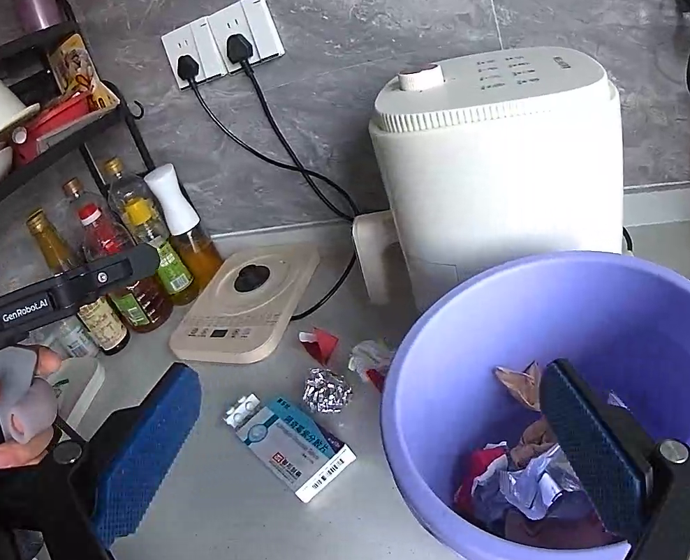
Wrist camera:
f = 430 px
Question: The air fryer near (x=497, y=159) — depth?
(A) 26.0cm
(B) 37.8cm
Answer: A

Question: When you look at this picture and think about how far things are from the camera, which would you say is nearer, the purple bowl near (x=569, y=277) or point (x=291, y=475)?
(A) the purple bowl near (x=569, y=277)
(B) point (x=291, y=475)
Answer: A

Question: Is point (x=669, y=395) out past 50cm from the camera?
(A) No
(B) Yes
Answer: A

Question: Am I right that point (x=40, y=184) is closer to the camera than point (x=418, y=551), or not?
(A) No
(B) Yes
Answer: A

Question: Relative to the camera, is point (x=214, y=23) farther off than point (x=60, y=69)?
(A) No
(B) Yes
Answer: A

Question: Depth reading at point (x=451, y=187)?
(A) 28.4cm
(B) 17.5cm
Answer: A

